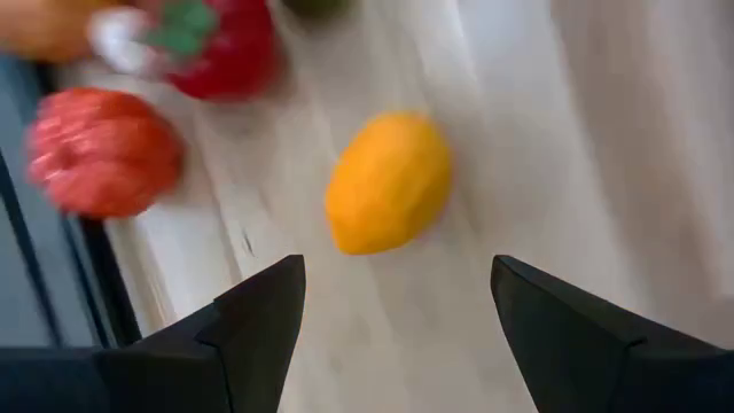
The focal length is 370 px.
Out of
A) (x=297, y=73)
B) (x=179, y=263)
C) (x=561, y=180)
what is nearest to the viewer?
(x=561, y=180)

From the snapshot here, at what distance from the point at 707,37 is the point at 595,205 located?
0.312 feet

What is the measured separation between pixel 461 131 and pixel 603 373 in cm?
16.4

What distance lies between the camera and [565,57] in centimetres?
19.5

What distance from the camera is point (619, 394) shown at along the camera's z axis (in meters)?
0.060

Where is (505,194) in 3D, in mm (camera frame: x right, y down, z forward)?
(77, -9, 209)

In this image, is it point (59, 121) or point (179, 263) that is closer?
point (59, 121)

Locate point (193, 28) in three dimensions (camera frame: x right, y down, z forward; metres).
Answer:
(-0.082, -0.084, 0.171)

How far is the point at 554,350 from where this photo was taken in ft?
0.254

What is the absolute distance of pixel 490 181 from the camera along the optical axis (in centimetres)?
21.0

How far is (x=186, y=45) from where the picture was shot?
17.3 cm

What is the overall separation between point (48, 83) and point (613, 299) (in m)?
0.396

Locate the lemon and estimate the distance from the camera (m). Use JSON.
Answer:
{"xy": [390, 182], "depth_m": 0.171}

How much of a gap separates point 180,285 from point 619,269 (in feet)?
0.909

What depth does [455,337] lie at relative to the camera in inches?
8.80

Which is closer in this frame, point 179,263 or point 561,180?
point 561,180

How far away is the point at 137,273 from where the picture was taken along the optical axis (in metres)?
0.268

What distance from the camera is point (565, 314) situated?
2.87 inches
